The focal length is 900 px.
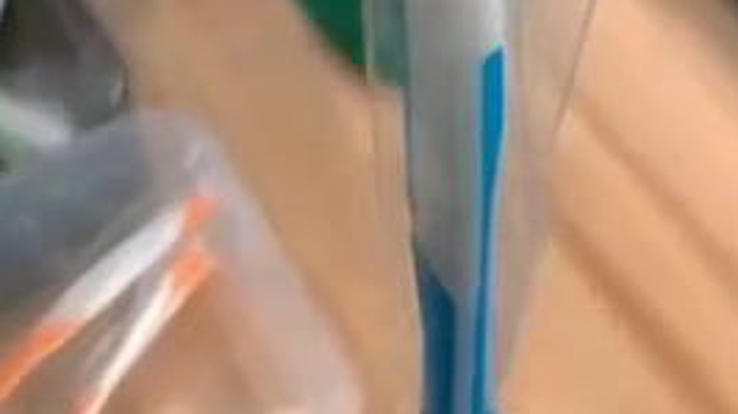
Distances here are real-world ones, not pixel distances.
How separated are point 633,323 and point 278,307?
0.455 ft

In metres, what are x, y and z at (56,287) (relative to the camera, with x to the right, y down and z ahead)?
(-0.118, 0.031, 0.338)

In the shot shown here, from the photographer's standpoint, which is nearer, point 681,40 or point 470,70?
point 470,70

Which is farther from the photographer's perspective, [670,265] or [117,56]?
[117,56]

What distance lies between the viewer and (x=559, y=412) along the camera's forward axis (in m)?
0.33

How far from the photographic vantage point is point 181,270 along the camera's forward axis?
0.32 metres

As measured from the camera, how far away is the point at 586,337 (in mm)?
343

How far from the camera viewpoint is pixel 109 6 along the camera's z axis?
0.44 m

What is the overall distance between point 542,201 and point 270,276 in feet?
0.38

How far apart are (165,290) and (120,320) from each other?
0.02m

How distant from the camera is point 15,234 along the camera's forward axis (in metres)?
0.31

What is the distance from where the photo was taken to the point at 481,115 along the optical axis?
0.278ft

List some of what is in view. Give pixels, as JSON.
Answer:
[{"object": "toothbrush", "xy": [436, 131]}]

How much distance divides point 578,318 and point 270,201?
0.443ft

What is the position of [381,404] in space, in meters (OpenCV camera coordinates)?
(0.005, 0.074, 0.332)

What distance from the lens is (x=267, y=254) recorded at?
0.35 m

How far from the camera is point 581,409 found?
328mm

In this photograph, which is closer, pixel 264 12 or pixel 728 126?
pixel 728 126
